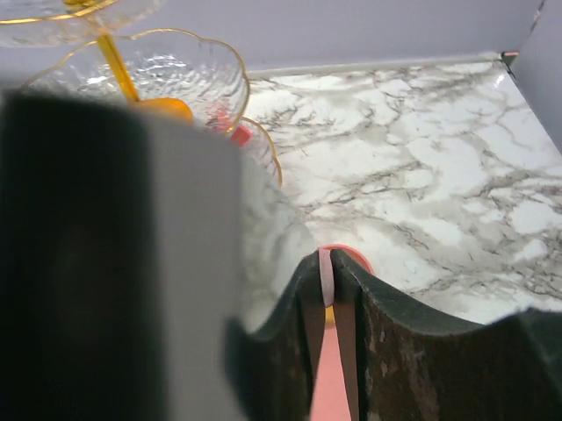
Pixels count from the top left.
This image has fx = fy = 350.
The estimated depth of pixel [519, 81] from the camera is 519 mm.
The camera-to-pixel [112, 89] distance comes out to 327 mm.
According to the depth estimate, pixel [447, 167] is 409 mm from the camera.
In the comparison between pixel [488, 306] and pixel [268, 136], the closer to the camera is pixel [488, 306].
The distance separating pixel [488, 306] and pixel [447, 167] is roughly 169 mm.
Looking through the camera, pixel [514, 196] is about 381 mm away.
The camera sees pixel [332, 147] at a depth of 433 mm.
